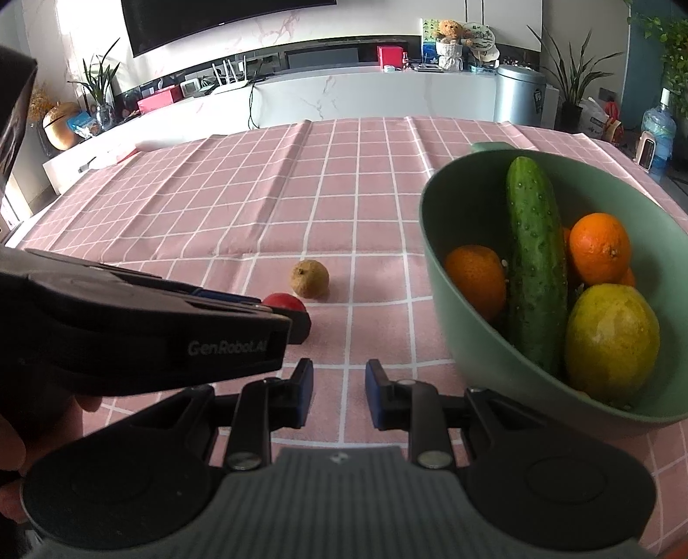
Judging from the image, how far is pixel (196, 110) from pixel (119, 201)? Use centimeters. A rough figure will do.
~141 cm.
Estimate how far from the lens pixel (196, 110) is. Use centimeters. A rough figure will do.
~146 cm.
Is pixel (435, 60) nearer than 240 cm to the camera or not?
Yes.
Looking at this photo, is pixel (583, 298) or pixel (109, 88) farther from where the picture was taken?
Pixel (109, 88).
